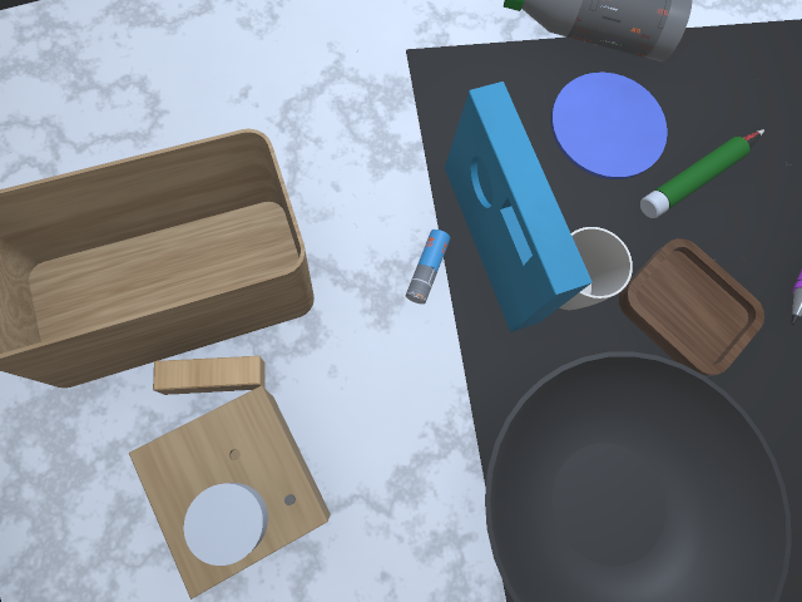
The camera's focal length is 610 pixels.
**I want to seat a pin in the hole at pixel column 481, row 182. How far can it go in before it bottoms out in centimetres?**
0.4

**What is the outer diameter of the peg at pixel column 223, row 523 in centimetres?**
3.7

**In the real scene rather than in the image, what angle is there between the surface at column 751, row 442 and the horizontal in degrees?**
66

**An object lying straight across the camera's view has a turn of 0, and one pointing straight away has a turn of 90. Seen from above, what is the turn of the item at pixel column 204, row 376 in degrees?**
4

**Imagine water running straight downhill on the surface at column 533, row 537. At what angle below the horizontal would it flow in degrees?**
32

